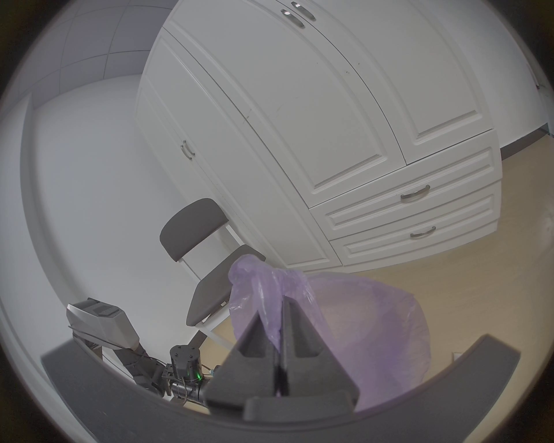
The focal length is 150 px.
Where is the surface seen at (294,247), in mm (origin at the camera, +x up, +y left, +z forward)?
(-138, -95, 799)

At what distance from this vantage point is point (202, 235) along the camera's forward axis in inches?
30.31

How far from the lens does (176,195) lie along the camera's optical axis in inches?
41.41

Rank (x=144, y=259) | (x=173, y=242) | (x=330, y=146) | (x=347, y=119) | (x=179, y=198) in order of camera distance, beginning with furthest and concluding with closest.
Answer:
(x=179, y=198), (x=144, y=259), (x=173, y=242), (x=330, y=146), (x=347, y=119)

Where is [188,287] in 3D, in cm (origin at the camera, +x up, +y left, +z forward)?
(-50.3, 68.7, 100.1)

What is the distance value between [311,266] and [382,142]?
69.3 cm

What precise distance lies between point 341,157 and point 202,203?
0.72 metres

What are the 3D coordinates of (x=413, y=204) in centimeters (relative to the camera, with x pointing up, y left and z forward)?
(6.1, -48.0, 41.2)

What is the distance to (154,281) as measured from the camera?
2.749ft

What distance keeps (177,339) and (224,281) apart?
0.89 metres

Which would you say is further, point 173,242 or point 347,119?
point 173,242

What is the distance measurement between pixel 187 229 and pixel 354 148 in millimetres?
849

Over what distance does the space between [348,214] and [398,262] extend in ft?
1.21

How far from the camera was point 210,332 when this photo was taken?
1.484 feet

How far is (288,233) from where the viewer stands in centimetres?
75.5

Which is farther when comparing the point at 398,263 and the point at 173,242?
the point at 173,242

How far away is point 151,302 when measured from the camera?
0.78 meters

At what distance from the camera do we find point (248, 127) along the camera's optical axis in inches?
20.42

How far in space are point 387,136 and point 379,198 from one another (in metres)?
0.21

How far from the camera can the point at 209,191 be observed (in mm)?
833

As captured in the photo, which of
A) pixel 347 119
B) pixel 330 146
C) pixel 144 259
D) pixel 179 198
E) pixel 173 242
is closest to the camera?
pixel 347 119

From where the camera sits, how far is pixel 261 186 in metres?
0.66

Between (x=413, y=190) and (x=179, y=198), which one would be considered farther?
(x=179, y=198)
